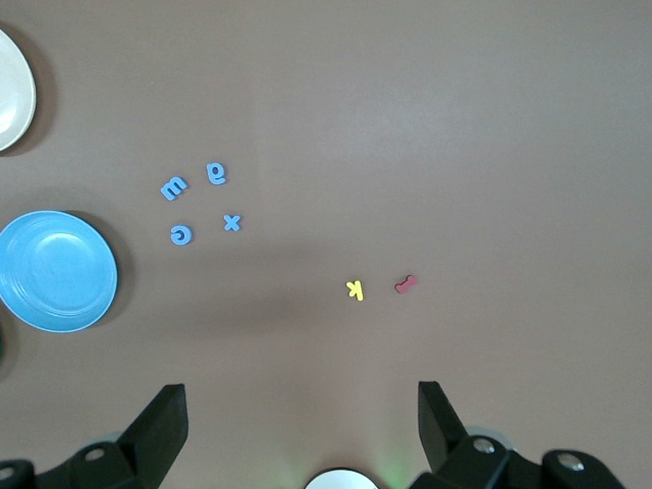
### Guess how far the spot at pixel (191, 274) is from the lens. I need it in centimetres.
64.2 centimetres.

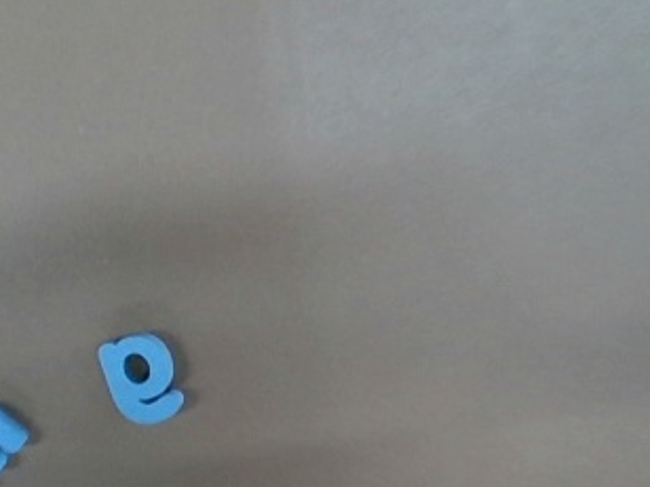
### Guess how far the spot at pixel (547, 399) is from the lens. I need it in centimetres.
29.4 centimetres.

